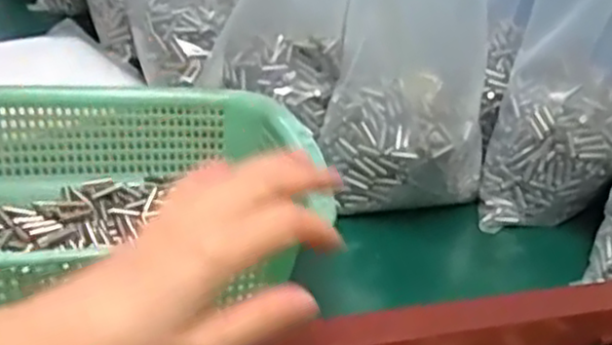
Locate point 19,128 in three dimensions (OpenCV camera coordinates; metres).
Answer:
(-0.207, -0.032, 0.544)

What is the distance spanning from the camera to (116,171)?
574 mm

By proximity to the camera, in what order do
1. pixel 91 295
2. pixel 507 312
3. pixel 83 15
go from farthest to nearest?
pixel 83 15 → pixel 507 312 → pixel 91 295

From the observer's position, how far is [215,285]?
279 millimetres

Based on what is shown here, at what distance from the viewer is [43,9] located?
904 mm

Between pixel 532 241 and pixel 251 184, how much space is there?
32.4 cm

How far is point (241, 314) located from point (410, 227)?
0.966ft

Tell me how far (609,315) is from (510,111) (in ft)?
0.65

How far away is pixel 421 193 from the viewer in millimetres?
547

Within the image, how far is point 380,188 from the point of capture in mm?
542

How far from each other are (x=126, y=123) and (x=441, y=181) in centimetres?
24.6

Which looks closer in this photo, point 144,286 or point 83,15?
point 144,286

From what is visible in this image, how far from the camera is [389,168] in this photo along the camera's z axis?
531mm

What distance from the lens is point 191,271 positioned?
272 millimetres

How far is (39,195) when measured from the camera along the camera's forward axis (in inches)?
21.42

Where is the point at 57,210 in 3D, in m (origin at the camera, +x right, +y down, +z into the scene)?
(-0.175, 0.028, 0.524)

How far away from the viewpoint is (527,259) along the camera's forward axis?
550 mm

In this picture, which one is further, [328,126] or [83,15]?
[83,15]

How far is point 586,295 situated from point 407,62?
0.25 meters

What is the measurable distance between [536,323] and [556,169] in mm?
155

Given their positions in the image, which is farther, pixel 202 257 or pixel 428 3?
pixel 428 3

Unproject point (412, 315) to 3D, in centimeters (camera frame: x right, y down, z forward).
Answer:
(6.2, 8.3, 40.7)

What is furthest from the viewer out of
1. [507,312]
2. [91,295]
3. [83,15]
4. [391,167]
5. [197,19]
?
[83,15]
